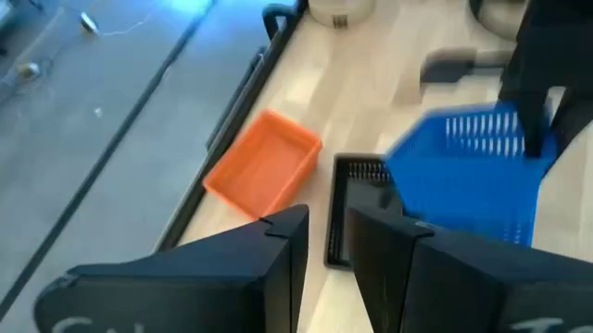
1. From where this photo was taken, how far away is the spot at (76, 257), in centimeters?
147.5 centimeters
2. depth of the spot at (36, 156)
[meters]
1.819 meters
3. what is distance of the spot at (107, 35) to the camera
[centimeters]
223.2 centimeters
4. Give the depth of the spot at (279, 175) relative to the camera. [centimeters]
49.0 centimeters
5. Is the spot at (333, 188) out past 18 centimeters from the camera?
Yes
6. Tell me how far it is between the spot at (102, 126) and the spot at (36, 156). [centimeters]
44.0 centimeters
